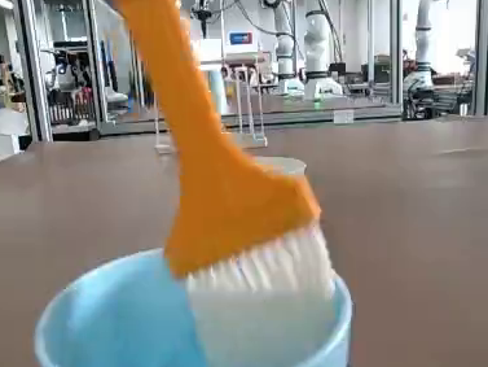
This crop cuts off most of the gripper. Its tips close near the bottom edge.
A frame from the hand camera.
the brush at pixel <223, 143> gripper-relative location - Right 0.2 inches, up 2.7 inches and back 1.6 inches.
